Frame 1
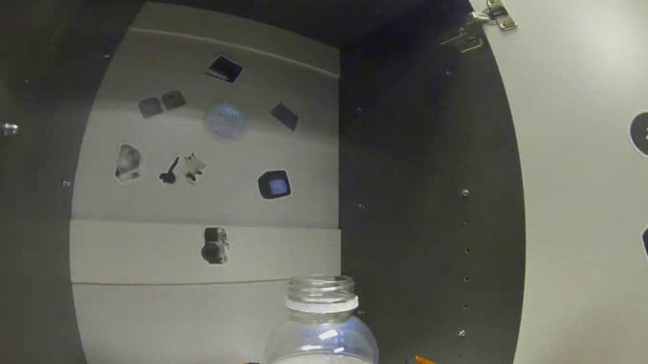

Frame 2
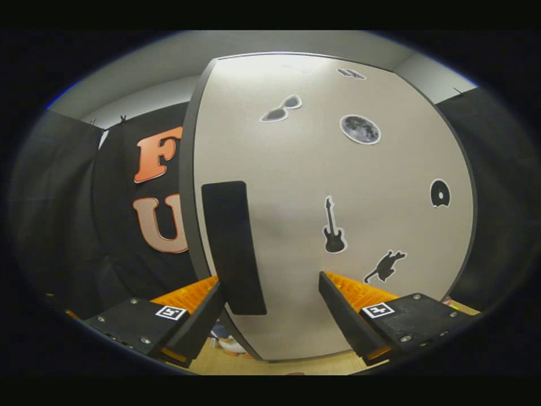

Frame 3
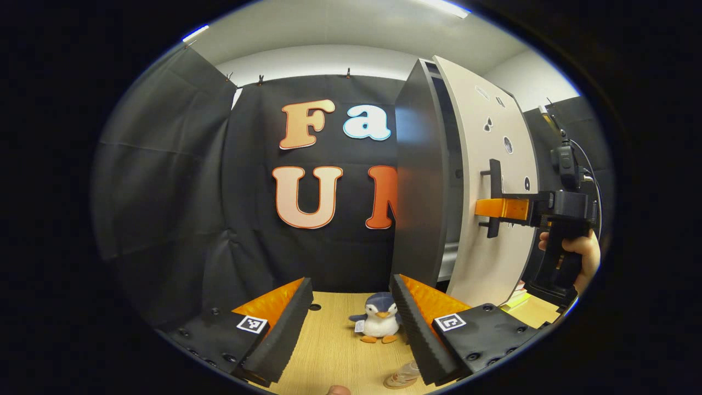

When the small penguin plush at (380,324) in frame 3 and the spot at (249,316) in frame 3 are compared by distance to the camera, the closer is the spot at (249,316) in frame 3.
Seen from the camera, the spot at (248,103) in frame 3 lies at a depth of 72.6 centimetres.
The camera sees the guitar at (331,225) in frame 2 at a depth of 15.5 centimetres.
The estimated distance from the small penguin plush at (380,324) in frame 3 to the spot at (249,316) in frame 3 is 49.6 centimetres.
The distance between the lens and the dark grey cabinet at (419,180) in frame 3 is 42.3 centimetres.
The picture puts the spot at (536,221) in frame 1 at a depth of 20.4 centimetres.
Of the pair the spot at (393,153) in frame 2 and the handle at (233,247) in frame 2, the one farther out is the spot at (393,153) in frame 2.
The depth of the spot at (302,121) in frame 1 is 41.9 centimetres.
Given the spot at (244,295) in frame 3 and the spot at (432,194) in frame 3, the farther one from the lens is the spot at (244,295) in frame 3.
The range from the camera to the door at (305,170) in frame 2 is 16.0 centimetres.
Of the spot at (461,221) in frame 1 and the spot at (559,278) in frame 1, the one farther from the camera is the spot at (461,221) in frame 1.
